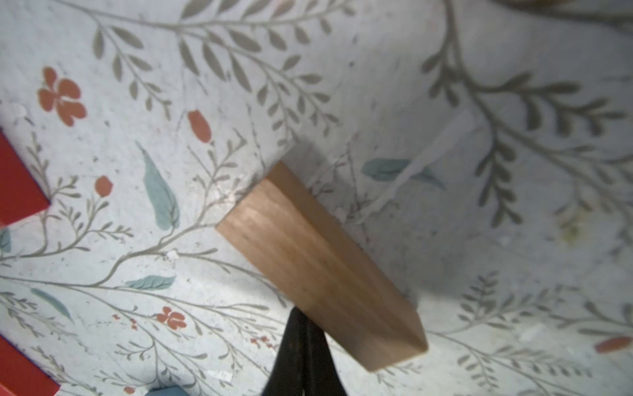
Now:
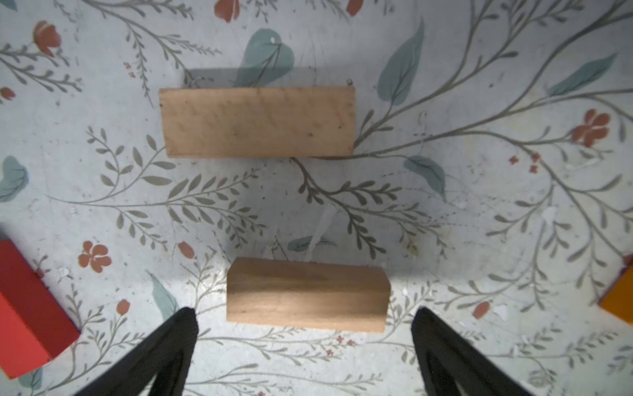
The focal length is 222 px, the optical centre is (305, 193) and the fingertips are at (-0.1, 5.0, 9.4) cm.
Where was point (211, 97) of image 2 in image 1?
out of view
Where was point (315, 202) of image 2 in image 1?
[443, 100]
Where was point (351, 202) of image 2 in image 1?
[511, 117]
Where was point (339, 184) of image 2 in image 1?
[506, 75]
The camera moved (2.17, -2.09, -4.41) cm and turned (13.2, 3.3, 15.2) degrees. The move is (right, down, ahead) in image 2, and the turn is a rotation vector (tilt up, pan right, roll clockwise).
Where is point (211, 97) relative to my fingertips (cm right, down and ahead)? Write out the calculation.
Same point in image 1: out of view, so can't triangulate
Depth by eye ≈ 8.4 cm
Right of the camera ≈ -3.5 cm
Down from the camera ≈ -3.4 cm
From the fingertips = (right, down, depth) − fingertips = (-3.5, -3.4, 8.4) − (-0.1, 5.0, 9.4) = (-3.4, -8.4, -1.0) cm
Would the fingertips close on that exact spot? no
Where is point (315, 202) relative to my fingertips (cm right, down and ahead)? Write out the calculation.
Same point in image 1: (443, 100)
Lens distortion: small
With the camera's turn undone = (443, 100) rotated by (-13.2, -3.3, -15.2) degrees = (397, 130)
Shift in x = 397 − 315 = 82 px
Pixels from centre = 397 − 305 = 92 px
Depth = (focal length × move right − pixels from centre × move ahead) ÷ shift = (222 × 2.17 − 92 × (-4.41)) ÷ 82 = (481.74 − (-405.72)) ÷ 82 = 887.46 ÷ 82 = 10.8 cm
Right of the camera = (x − centre x) × depth ÷ focal length = (315 − 305) × 10.8 ÷ 222 = 0.5 cm
Down from the camera = (y − centre y) × depth ÷ focal length = (202 − 193) × 10.8 ÷ 222 = 0.4 cm
From the fingertips = (right, down, depth) − fingertips = (0.5, 0.4, 10.8) − (-0.1, 5.0, 9.4) = (0.6, -4.6, 1.4) cm
Would the fingertips close on that exact spot? no
